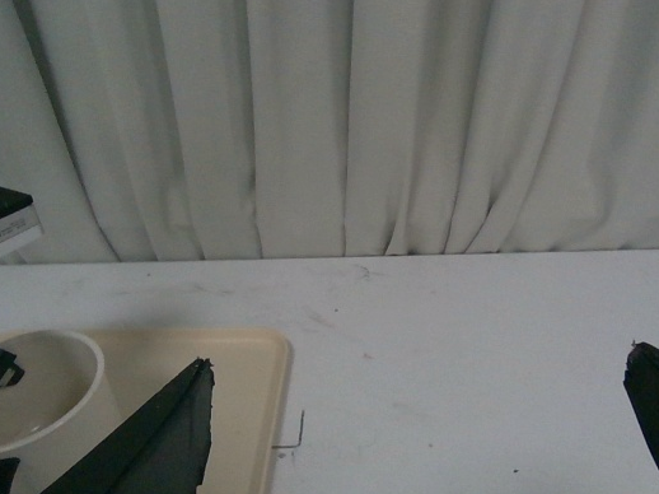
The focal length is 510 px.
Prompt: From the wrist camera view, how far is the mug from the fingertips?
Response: 26 centimeters

